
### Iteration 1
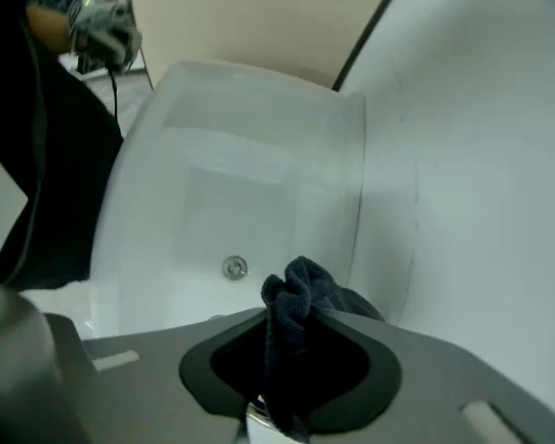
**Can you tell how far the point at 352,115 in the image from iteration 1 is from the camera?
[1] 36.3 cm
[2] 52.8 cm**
1


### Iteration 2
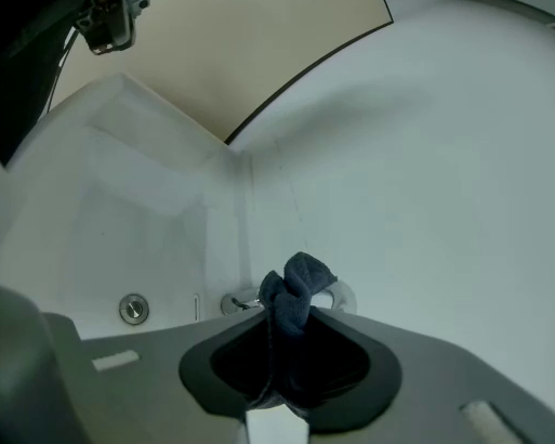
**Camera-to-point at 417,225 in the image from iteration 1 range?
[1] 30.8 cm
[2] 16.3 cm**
2

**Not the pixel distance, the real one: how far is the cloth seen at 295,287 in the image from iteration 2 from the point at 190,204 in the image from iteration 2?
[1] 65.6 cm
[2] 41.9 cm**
2

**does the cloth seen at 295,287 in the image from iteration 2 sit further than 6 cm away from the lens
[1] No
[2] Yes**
2

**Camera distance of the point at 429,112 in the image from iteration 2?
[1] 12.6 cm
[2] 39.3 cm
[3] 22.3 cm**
3

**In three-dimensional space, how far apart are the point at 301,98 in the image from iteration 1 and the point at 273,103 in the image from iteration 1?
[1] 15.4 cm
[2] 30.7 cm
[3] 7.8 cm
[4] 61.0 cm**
3

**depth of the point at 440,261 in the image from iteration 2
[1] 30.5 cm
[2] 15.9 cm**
2

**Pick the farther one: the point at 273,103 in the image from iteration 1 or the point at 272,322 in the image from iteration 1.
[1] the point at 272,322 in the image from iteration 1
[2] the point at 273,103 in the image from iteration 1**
2

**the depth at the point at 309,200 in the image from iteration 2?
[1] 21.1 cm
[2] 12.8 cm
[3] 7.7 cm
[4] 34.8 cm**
4

